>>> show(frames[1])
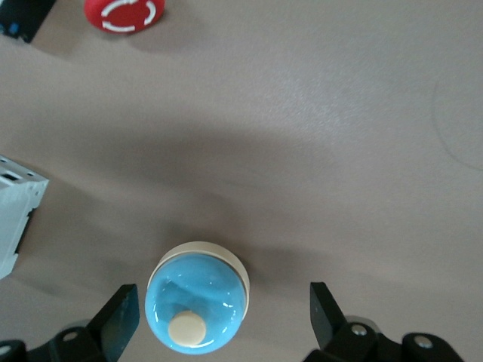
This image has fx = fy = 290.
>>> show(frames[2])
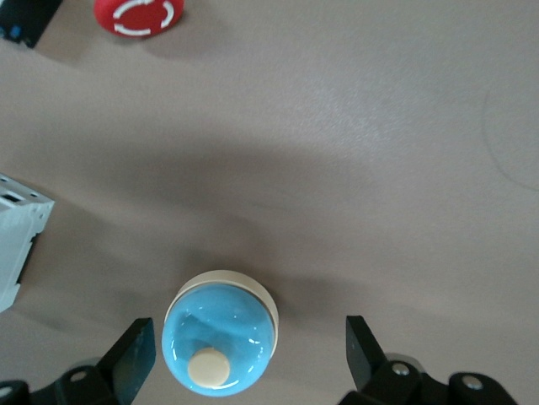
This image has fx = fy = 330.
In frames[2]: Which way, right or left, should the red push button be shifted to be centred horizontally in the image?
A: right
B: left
A: right
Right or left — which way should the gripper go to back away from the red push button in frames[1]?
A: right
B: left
A: right
